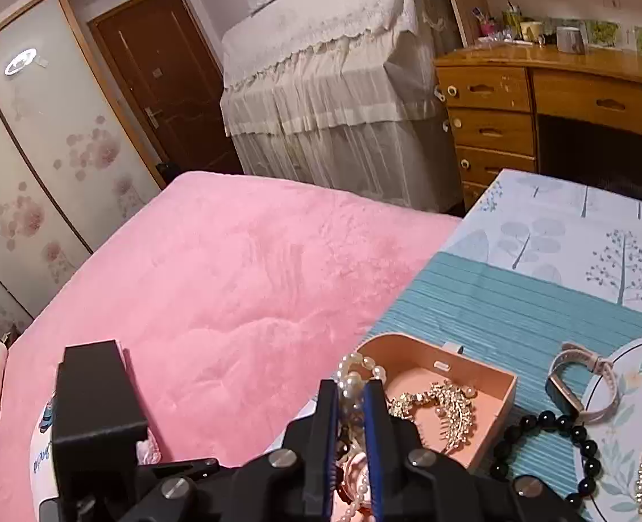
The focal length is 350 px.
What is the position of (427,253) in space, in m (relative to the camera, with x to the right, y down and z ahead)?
(0.188, -0.016, 0.596)

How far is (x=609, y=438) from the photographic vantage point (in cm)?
17.1

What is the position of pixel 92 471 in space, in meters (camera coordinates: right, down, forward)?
(-0.065, 0.055, 0.068)

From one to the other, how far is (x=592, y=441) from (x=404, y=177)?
4.067ft

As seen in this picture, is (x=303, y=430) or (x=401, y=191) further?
(x=401, y=191)

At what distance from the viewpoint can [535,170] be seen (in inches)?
38.23

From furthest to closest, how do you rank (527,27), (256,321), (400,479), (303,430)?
(527,27) > (256,321) > (303,430) > (400,479)

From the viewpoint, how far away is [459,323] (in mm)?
319

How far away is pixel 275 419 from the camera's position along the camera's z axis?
46.4cm

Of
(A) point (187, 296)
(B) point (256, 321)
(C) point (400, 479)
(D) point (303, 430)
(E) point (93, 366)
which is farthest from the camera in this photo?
(A) point (187, 296)

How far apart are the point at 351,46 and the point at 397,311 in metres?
1.212

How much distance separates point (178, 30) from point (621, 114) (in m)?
3.286

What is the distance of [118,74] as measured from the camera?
232.6 centimetres

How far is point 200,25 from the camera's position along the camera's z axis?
8.384ft

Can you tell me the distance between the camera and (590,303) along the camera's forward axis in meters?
0.266

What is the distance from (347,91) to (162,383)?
118.0cm

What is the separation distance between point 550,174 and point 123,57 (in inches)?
126.35

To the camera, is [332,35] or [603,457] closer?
[603,457]

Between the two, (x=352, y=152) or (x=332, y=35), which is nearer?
(x=332, y=35)

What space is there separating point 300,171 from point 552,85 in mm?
1305

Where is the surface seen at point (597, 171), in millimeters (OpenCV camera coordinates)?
(902, -331, 861)

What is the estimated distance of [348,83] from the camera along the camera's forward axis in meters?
1.226

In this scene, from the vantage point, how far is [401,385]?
292 millimetres
